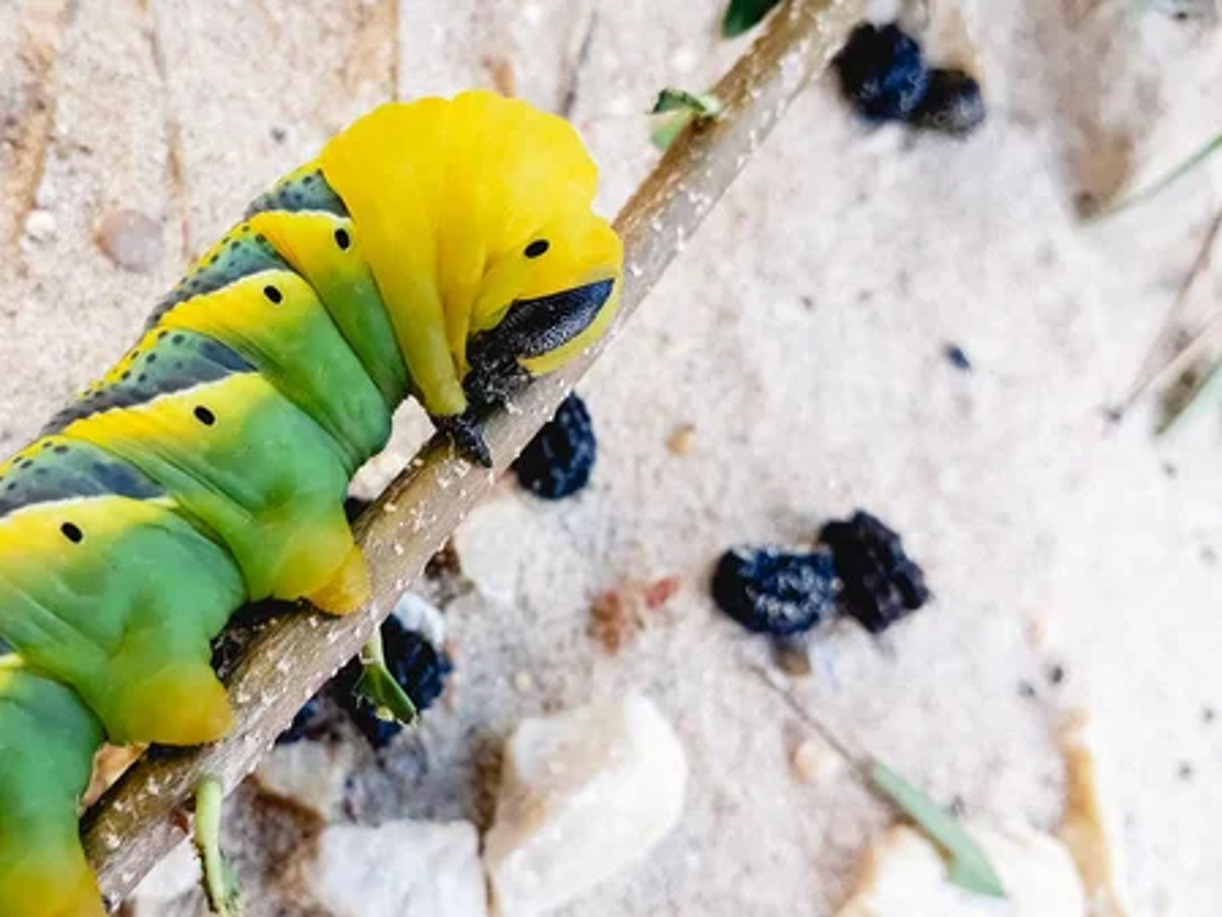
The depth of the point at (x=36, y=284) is 5 in.
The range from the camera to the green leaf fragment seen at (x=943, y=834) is 5 in.
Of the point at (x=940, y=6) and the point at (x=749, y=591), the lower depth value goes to the point at (x=749, y=591).
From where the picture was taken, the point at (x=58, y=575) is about 4 in away.
